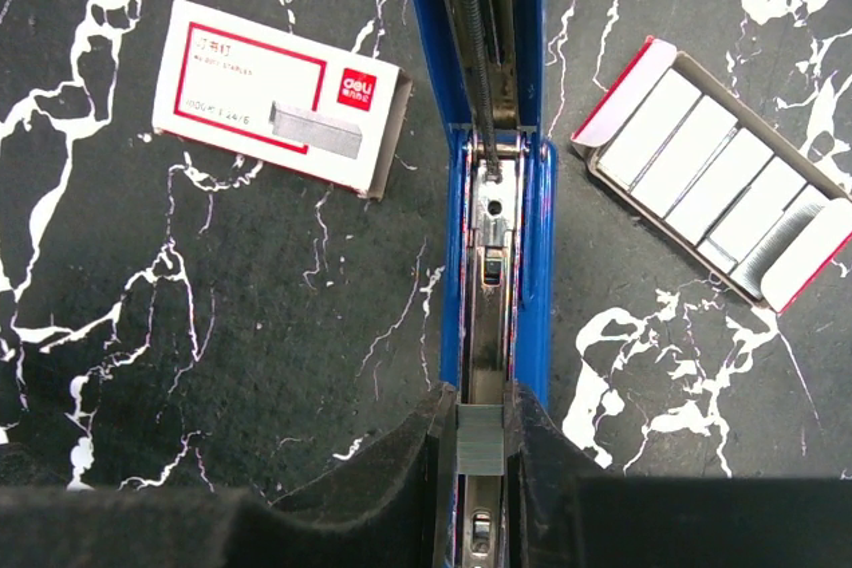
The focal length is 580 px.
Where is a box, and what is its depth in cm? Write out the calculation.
Position in the image: (268, 94)
Opposite edges: (260, 157), (297, 36)
Size in the image = sqrt((297 - 260)**2 + (157 - 36)**2) = 127 px
Physical size ~ 3.5 cm
Distance from the camera = focal length * physical size / size in the image = 580 * 3.5 / 127 = 16.0 cm
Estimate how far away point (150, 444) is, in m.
0.207
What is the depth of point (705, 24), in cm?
16.8
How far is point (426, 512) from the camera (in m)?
0.102
